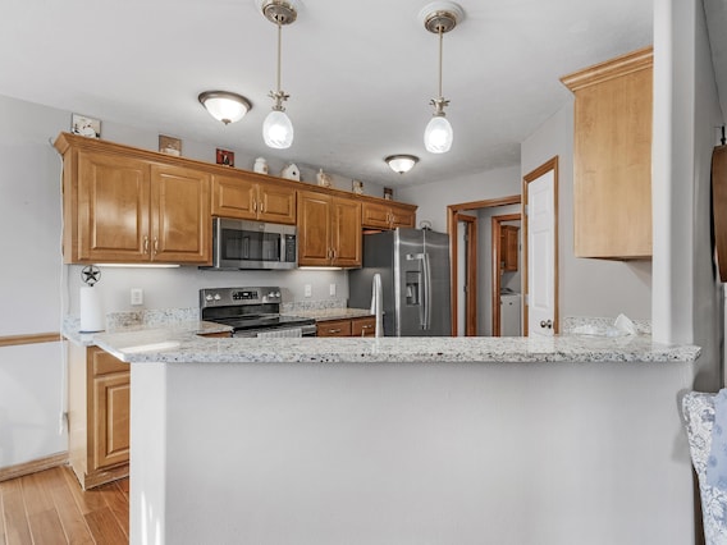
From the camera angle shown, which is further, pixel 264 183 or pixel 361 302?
pixel 361 302

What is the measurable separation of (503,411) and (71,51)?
2.65 meters

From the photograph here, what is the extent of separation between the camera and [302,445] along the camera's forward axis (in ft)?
4.34

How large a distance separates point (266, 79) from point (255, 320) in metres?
1.98

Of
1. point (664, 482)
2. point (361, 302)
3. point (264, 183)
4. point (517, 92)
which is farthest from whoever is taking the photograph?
point (361, 302)

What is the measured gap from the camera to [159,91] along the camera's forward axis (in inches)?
102

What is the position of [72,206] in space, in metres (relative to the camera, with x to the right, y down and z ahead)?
(-1.86, -0.42, 2.72)

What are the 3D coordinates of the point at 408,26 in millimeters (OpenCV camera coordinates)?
(211, -1132, 1883)

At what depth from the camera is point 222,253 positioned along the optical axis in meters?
3.34

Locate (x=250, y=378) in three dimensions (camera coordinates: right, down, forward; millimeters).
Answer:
(-356, 334, 1319)

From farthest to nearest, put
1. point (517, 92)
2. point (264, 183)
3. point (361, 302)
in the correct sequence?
point (361, 302)
point (264, 183)
point (517, 92)

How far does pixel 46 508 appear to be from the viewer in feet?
7.92

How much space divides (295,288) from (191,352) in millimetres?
3013

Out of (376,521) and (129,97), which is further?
(129,97)

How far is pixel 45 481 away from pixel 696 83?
13.0 ft

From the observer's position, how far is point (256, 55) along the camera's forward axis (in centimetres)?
215

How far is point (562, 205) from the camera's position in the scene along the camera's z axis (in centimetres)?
269

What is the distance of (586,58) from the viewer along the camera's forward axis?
210cm

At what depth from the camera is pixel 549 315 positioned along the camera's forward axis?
2940 mm

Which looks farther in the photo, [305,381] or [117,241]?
[117,241]

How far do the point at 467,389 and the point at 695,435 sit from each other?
64 cm

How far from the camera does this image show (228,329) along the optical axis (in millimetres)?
3043

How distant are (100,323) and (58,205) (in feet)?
2.94
